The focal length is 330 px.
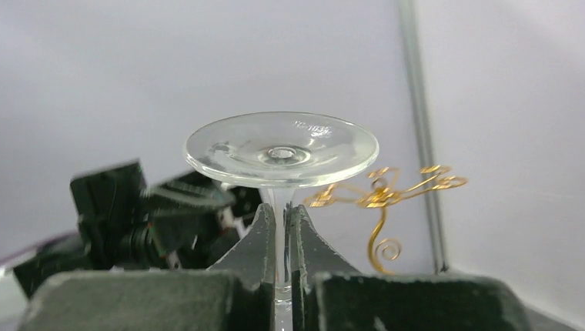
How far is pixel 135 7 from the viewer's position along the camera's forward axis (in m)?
0.656

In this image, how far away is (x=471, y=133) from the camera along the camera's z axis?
0.748 m

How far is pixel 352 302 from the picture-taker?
3.2 centimetres

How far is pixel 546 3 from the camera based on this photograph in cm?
56.0

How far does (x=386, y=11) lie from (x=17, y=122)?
2.714 ft

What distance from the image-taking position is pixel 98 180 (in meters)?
0.333

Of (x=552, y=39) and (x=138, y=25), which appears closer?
(x=552, y=39)

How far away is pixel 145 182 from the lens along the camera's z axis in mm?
368

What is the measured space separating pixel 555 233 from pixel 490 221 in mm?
137

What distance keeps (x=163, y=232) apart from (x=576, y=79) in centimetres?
65.3

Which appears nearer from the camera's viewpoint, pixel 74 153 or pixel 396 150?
pixel 74 153

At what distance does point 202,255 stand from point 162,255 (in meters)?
0.044

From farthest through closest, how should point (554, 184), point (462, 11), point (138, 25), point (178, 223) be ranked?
point (462, 11) → point (138, 25) → point (554, 184) → point (178, 223)

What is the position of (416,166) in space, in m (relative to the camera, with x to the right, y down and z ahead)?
(0.328, 0.004, 0.881)

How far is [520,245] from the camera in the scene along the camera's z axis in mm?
690

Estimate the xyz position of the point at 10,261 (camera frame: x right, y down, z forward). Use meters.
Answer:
(-0.295, 0.100, 0.339)

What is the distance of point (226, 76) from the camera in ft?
2.351
